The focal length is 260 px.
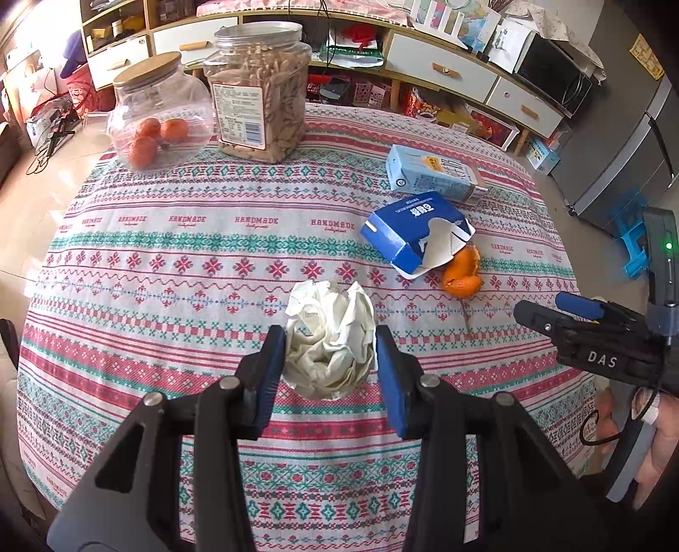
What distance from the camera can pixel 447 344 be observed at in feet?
0.68

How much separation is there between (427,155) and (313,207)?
151mm

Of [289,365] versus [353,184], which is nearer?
[289,365]

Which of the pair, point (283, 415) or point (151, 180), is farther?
point (151, 180)

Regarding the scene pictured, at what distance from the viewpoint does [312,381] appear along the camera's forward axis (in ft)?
0.35

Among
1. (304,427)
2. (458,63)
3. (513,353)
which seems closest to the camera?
(304,427)

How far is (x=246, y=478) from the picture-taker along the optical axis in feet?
0.43

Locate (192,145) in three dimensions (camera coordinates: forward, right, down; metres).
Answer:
(0.275, -0.173, -0.155)

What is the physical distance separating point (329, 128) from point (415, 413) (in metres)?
0.34

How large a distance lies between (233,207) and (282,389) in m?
0.17

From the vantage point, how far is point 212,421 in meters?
0.06

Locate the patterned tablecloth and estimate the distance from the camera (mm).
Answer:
(170,263), 202 mm

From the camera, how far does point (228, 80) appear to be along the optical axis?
0.19 metres

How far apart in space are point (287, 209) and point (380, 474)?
24.5cm

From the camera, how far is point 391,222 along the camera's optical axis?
22.9 centimetres

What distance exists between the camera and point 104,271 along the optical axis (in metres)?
0.19

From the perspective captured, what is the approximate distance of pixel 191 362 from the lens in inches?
6.61

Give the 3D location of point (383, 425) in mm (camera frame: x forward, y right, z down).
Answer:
(167, 42, 119)
